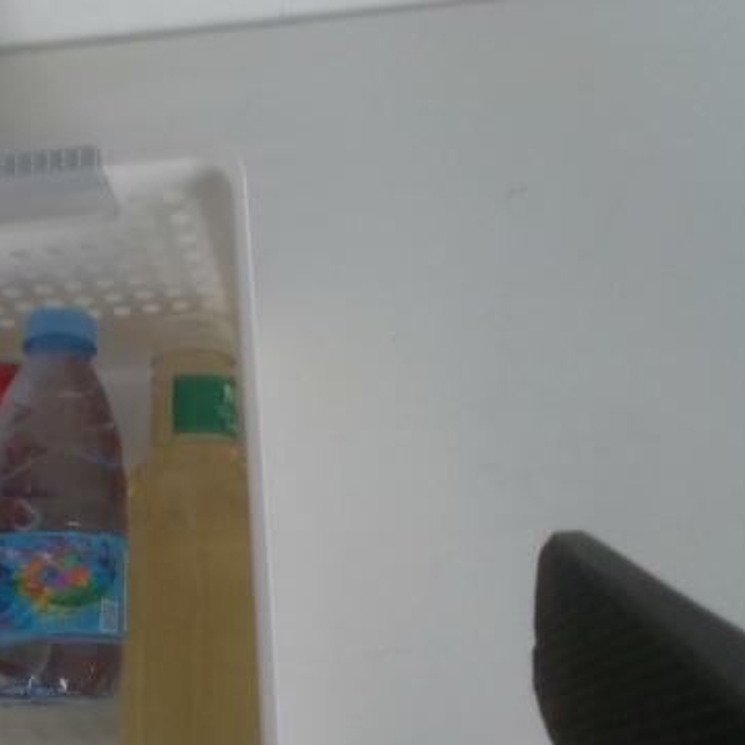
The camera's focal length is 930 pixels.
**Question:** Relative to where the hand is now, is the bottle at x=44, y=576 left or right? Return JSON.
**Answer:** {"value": "left"}

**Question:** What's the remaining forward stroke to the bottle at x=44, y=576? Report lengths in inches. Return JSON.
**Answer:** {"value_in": 7.4}

